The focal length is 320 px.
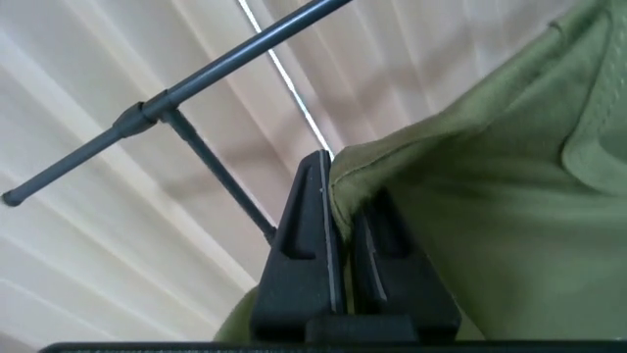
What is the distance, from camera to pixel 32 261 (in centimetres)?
76.4

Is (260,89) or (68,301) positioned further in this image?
(68,301)

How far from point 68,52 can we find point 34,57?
0.053 m

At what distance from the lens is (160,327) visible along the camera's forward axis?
96.7 centimetres

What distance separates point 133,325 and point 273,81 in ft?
2.814

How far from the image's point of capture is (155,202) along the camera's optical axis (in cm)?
69.7

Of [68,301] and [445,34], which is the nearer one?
[445,34]

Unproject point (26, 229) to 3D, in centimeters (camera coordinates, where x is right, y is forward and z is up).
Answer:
(-63.8, 71.0, -12.3)

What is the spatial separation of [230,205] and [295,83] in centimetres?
30.8

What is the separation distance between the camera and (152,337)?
3.284 ft

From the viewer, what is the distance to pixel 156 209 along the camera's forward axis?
70.7 centimetres

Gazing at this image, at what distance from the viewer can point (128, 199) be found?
0.687 m

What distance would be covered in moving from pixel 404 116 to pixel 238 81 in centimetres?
34.3

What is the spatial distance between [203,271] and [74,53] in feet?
1.844

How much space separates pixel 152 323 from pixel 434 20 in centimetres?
106.9

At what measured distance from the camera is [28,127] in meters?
0.577

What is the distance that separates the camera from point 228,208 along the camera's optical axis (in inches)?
28.25

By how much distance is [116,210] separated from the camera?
70.0 centimetres

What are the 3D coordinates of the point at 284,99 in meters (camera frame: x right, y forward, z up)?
(-0.050, 0.595, 0.141)

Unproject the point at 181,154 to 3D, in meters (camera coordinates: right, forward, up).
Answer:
(-0.255, 0.628, 0.042)
